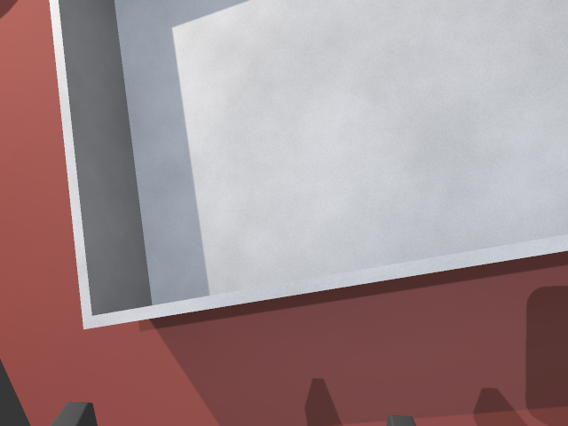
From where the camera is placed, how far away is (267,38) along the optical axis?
0.896 feet

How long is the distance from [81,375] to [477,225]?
228 mm

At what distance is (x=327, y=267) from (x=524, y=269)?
87 millimetres

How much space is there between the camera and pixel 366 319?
0.247 m

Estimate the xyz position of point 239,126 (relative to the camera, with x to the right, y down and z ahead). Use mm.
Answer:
(-24, -46, 274)

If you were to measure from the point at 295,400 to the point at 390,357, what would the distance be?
2.06 inches

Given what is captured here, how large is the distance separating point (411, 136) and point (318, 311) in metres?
0.095

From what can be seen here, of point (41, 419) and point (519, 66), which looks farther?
point (41, 419)

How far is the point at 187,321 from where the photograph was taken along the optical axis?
277mm

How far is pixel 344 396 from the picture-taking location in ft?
0.810

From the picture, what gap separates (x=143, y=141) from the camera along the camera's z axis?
292 millimetres

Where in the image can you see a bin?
(305, 144)

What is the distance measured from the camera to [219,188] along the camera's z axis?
10.80 inches

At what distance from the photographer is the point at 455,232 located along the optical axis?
0.234 meters

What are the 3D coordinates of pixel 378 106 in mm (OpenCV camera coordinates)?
(46, -52, 251)

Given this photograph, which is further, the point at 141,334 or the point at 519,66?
the point at 141,334

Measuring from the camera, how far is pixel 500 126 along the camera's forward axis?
0.762ft

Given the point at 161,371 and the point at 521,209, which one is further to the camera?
the point at 161,371
